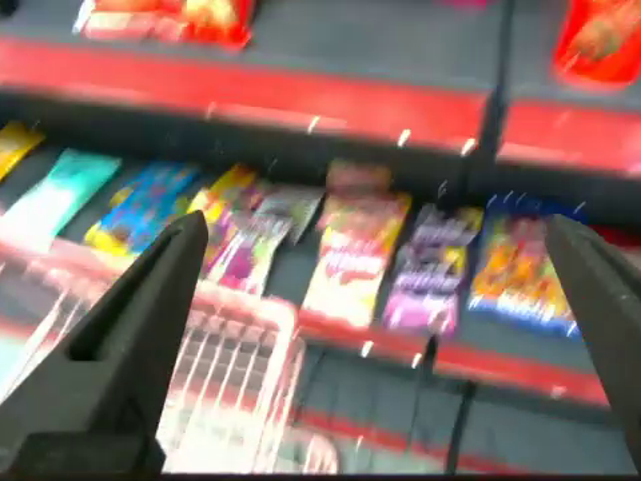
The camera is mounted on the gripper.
Input: Is the camera more than 200 centimeters away from pixel (303,233)? (yes/no)
Output: No.
Input: I'm trying to figure out if pixel (440,340) or pixel (422,131) is closer to the camera. Which?
Output: Pixel (422,131).
Input: is pixel (402,38) behind pixel (38,72) depth-wise
(yes/no)
Output: No.
Input: Depth to pixel (458,243), please. [centimetres]
Output: 71.4 centimeters.
Input: How distant is pixel (422,131) from pixel (402,38)? [centimetres]
Output: 10.2 centimeters.
Input: Range to pixel (458,310)? [centimetres]
Output: 65.2 centimeters.
Input: Could you work out the distance between pixel (38,72) and pixel (458,243)? [centimetres]
Output: 60.3 centimeters.
